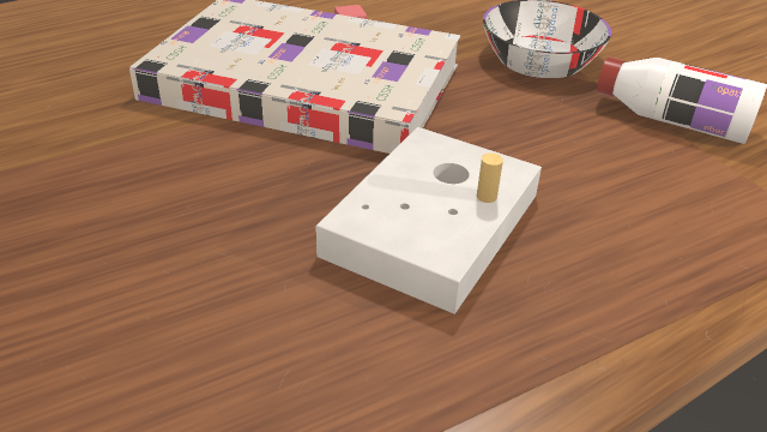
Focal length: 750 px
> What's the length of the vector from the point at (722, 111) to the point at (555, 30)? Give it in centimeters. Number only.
20.0
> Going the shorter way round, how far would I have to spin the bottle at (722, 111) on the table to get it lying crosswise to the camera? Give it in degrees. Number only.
29
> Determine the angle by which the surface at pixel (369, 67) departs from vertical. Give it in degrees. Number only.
90
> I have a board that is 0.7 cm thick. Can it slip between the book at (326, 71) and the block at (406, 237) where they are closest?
No.
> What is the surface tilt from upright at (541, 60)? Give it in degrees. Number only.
25
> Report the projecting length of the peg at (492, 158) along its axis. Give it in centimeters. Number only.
2.9
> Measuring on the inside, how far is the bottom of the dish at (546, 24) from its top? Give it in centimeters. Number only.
2.8
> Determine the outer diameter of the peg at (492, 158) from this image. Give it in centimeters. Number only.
1.3
